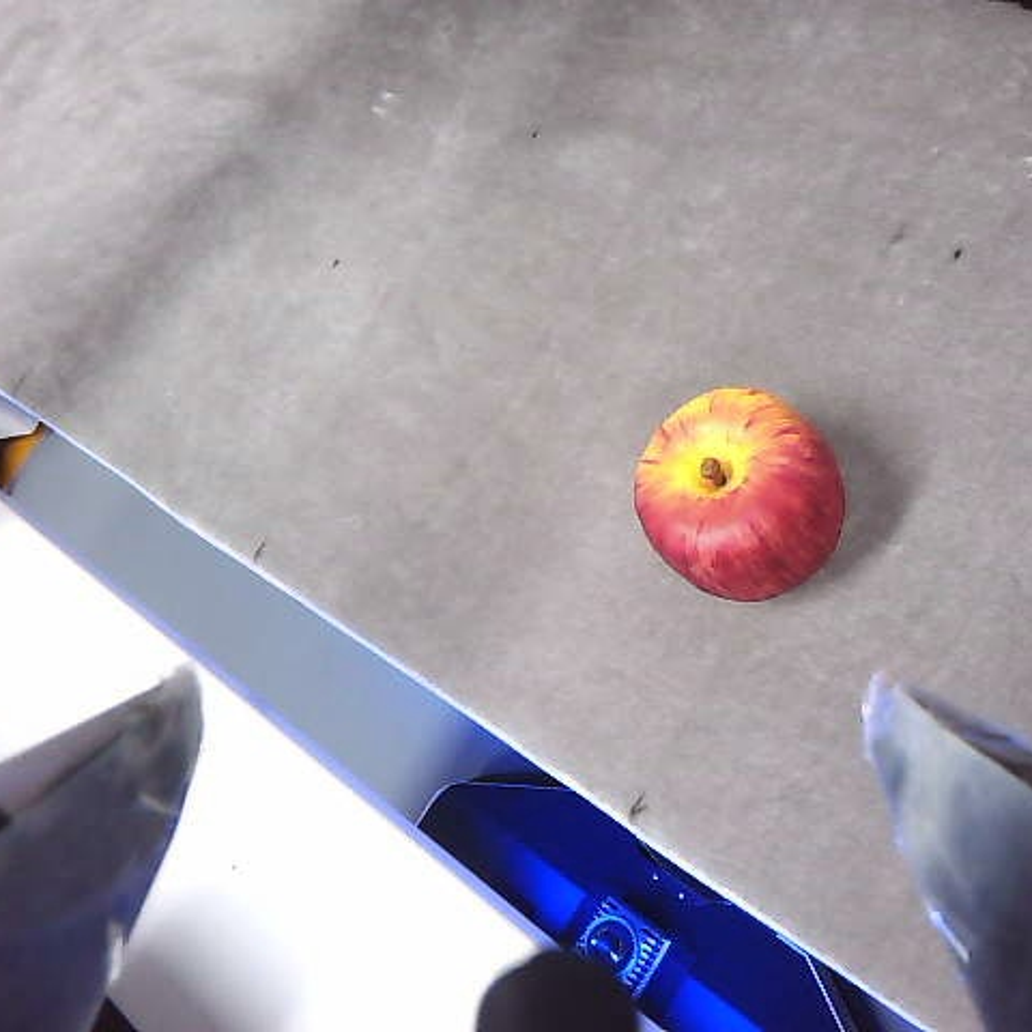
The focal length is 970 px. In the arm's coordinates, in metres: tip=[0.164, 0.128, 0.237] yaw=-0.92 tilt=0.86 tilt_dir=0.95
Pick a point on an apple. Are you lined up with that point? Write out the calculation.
Apple: at (736, 474)
Spot straight below the gripper: (758, 863)
Error right in the picture ≈ 0.012 m (measured in the arm's xy plane; from this camera angle, the point appears left of the landing spot)
Error up in the picture ≈ 0.115 m
Picture right, in the arm's axes = (cos(yaw), sin(yaw)) = (cos(-0.92), sin(-0.92)) = (0.606, -0.796)
Picture up, in the arm's axes = (-sin(yaw), cos(yaw)) = (0.796, 0.606)
Move = error right × picture right + error up × picture up = 0.012 × (0.606, -0.796) + 0.115 × (0.796, 0.606) = (0.099, 0.060) m
Target = tip + move = (0.164, 0.128) + (0.099, 0.060) = (0.263, 0.188) m
Distance to move = √(0.099² + 0.060²) = 0.116 m
Lined up (within 0.02 m)? 0.116 ≥ 0.02, so no
